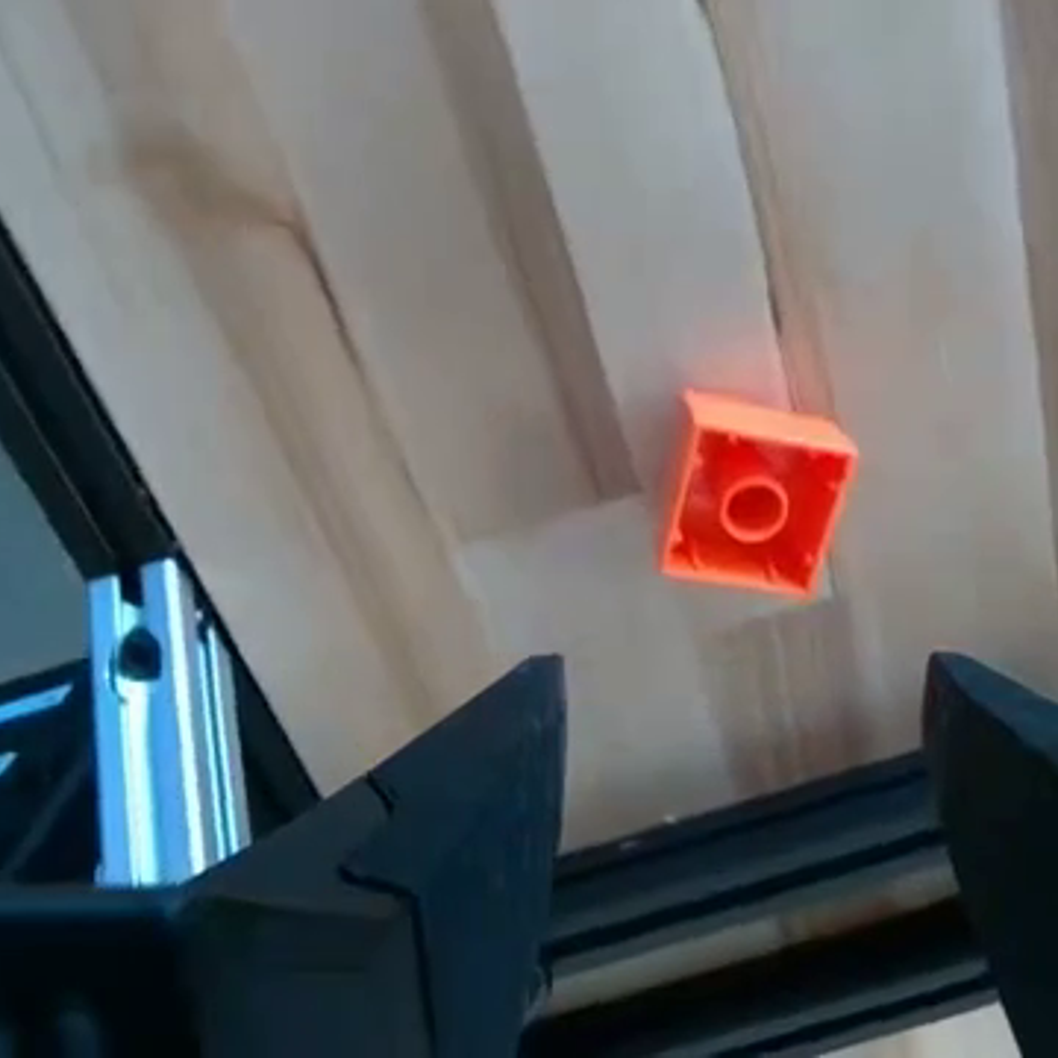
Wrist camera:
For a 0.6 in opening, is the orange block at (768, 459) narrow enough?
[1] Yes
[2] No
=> [2]
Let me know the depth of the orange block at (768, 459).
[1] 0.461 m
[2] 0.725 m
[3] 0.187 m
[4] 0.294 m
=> [3]
